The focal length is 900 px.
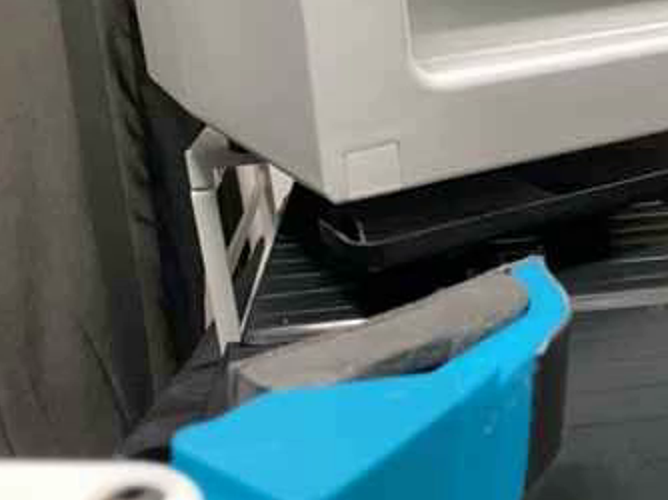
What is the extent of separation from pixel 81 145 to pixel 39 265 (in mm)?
142

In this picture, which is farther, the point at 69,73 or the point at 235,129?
the point at 69,73

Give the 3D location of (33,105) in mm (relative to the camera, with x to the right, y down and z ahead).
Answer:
(-322, -157, 999)

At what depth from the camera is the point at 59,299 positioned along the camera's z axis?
1.04 meters

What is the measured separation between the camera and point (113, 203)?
109.1 centimetres

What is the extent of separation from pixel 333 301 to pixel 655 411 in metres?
0.12

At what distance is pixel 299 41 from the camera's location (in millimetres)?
271

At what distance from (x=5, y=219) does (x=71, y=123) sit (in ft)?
0.43

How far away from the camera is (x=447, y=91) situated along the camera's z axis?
0.29 m

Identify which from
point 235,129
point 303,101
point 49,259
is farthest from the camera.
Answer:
point 49,259

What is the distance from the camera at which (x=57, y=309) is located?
1.04m

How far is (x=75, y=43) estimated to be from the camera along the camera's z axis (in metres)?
1.03

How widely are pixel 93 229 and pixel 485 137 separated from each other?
838 millimetres

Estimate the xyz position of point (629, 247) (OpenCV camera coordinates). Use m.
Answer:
(0.111, -0.001, 0.332)

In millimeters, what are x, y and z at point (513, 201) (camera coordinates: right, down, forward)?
(64, -17, 320)

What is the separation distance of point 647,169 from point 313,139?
0.14m

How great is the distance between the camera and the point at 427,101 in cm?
28.6

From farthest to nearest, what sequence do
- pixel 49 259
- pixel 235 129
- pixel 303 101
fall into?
1. pixel 49 259
2. pixel 235 129
3. pixel 303 101

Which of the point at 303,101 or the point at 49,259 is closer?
the point at 303,101

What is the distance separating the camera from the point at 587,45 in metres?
0.32

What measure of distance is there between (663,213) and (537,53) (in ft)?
0.31

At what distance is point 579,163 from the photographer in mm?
332
